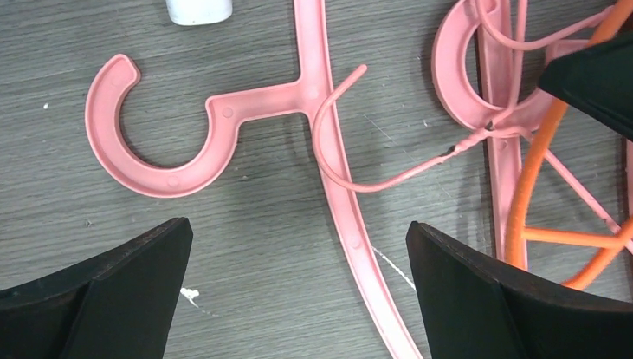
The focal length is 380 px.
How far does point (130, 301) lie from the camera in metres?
0.098

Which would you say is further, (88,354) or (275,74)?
(275,74)

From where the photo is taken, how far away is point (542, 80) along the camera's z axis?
0.544 ft

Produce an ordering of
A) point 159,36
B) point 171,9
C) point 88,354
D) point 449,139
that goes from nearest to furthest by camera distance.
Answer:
point 88,354, point 171,9, point 159,36, point 449,139

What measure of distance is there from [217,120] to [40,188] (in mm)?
105

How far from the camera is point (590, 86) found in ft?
0.497

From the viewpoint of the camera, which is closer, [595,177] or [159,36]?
[159,36]

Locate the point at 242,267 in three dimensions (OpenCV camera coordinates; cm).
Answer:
(-4.3, 5.1, 21.4)

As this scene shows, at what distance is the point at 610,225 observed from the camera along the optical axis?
225 millimetres

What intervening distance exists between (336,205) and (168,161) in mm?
95

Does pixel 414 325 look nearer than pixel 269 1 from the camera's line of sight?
No

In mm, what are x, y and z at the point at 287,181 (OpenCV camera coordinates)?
(-16, 1, 209)

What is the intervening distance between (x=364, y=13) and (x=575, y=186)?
15.5cm

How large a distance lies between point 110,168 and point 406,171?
16.1 centimetres

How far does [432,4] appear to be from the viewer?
201 mm

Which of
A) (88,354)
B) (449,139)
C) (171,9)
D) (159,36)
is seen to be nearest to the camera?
(88,354)

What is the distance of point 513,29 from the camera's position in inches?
8.13

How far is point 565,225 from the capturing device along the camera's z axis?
0.749 feet

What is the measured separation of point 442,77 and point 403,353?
161 millimetres

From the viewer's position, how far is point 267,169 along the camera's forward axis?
0.207 metres

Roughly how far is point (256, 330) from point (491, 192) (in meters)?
0.160

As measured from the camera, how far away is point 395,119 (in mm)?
209

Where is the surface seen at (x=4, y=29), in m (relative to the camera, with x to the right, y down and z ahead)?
(-0.158, -0.076, 0.182)
